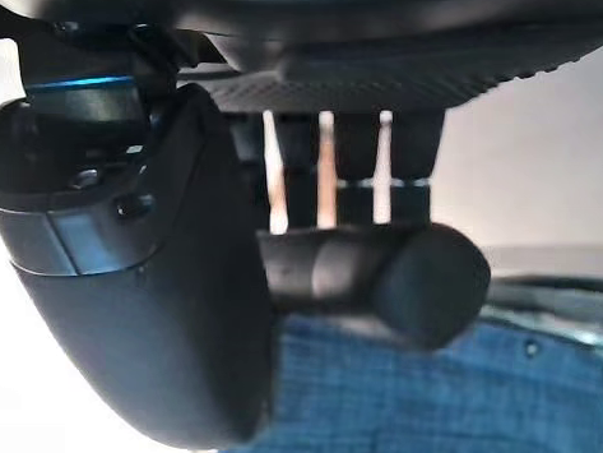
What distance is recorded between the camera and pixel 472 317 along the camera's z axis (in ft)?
0.27

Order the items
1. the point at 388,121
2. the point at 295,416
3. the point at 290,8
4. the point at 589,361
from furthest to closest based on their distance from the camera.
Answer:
the point at 589,361 → the point at 295,416 → the point at 388,121 → the point at 290,8

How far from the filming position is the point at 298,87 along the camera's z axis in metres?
0.07

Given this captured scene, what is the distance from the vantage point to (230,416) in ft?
0.24

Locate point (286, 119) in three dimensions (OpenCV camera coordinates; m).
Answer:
(-0.005, -0.032, 0.116)

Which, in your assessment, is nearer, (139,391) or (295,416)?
(139,391)

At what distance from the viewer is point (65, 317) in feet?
0.19

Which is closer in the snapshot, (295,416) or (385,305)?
(385,305)

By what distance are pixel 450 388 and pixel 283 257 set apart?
184 millimetres

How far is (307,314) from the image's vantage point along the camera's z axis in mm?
87

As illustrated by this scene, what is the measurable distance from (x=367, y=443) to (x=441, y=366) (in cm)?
6.4

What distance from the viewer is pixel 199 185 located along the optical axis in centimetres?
5.8

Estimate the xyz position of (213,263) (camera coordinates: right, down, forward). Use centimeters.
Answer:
(-1.4, 0.6, 6.1)

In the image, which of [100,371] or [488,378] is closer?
[100,371]

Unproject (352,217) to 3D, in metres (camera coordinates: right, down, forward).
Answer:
(0.018, -0.003, 0.135)

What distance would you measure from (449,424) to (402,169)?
0.17 meters

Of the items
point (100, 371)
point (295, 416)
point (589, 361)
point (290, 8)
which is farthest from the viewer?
point (589, 361)

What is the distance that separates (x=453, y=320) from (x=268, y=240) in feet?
0.15

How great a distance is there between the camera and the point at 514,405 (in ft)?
0.78

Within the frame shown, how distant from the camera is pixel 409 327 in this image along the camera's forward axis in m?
0.07

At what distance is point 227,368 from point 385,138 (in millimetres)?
90

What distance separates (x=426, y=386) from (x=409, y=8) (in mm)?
217

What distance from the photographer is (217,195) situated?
6.1cm
